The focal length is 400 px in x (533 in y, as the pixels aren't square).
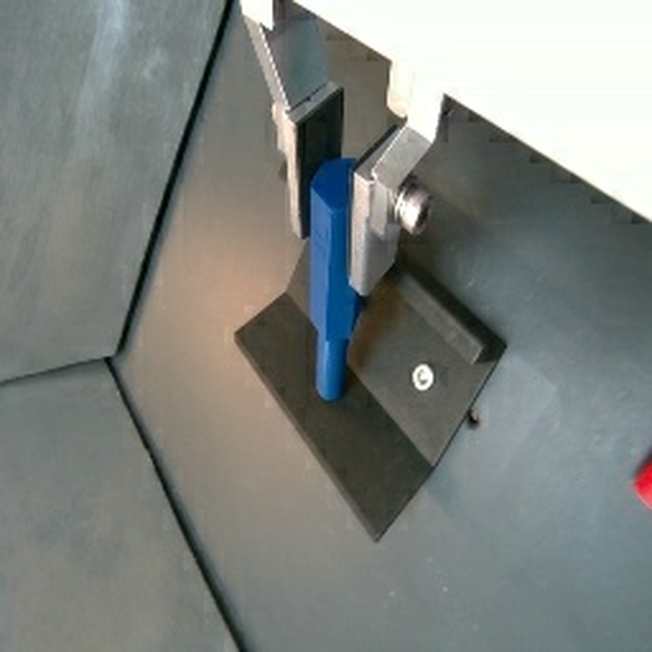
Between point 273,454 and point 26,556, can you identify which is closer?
point 273,454

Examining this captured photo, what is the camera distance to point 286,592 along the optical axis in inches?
10.27

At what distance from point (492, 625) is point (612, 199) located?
0.153 metres

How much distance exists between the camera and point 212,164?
0.309 m

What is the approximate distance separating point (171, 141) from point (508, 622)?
330 millimetres

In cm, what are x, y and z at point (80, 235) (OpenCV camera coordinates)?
(-20.7, -5.8, 34.1)

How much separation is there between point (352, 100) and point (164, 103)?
0.538 ft

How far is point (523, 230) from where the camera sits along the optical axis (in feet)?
0.598

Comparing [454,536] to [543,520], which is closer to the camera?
[543,520]

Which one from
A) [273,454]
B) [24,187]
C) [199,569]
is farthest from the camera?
[24,187]

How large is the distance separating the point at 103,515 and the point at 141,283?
15.2 cm

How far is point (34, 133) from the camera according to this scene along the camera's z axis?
0.315 meters

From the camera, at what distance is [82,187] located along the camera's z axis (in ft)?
1.079

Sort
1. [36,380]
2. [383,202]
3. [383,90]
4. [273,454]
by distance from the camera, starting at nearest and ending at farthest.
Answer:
[383,202]
[383,90]
[273,454]
[36,380]

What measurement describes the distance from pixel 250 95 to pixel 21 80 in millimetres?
181

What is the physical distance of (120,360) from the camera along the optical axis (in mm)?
385

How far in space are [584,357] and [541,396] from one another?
0.021 meters

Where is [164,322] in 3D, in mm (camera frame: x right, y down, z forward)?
(-134, -2, 344)

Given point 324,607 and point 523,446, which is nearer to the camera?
point 523,446

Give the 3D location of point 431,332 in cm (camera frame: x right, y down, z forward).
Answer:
(5.7, 0.3, 20.0)

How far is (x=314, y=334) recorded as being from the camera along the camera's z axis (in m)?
0.238

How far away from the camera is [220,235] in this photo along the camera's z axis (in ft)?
0.995

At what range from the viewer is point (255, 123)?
282 mm
